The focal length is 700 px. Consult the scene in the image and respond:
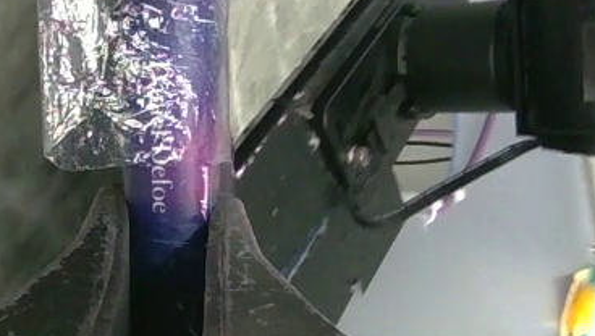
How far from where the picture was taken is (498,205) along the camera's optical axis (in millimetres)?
578

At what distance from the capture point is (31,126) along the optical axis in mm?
220

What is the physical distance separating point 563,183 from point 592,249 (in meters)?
0.147

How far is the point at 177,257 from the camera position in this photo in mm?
103

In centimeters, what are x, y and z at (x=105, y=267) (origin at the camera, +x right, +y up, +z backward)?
(-2.7, -1.4, -9.7)

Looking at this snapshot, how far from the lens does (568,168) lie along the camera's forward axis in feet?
2.436

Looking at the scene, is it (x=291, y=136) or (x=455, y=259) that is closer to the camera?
(x=291, y=136)

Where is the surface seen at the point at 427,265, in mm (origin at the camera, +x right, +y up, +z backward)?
(82, -62, -469)

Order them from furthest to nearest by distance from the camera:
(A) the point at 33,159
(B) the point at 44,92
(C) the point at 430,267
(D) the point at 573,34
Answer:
1. (C) the point at 430,267
2. (D) the point at 573,34
3. (A) the point at 33,159
4. (B) the point at 44,92

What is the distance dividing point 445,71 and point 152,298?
32.0 centimetres

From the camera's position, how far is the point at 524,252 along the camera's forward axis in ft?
2.101

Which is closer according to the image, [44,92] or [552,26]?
[44,92]

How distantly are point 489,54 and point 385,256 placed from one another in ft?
0.424

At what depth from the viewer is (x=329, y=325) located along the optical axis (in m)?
0.079

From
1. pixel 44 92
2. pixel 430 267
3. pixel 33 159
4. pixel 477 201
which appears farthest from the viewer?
pixel 477 201

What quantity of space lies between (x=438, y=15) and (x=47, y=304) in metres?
0.342

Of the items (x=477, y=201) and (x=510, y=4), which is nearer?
(x=510, y=4)

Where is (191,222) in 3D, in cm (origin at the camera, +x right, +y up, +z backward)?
(-1.9, -1.0, -12.4)

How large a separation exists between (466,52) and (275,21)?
0.109 m

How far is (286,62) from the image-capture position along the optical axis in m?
0.337

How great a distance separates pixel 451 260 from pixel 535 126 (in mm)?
168

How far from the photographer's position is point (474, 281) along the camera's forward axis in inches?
21.27

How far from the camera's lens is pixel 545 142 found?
365 millimetres
